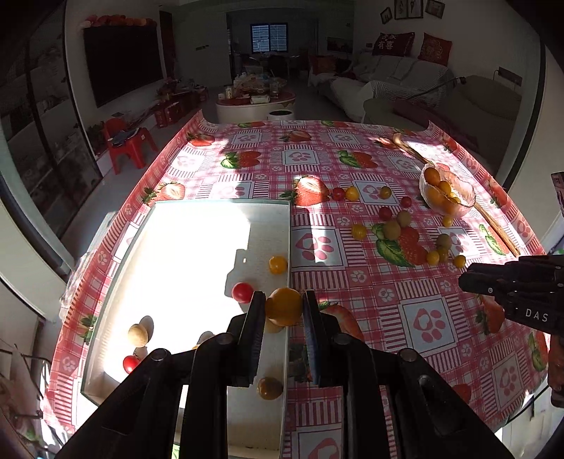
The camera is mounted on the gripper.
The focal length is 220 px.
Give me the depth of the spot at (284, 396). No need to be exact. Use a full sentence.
The depth of the spot at (284, 396) is 14 centimeters.
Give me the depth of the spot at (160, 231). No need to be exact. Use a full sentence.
The depth of the spot at (160, 231) is 29 centimeters.
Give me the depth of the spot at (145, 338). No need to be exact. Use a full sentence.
The depth of the spot at (145, 338) is 18 centimeters.
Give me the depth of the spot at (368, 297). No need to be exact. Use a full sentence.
The depth of the spot at (368, 297) is 23 centimeters.
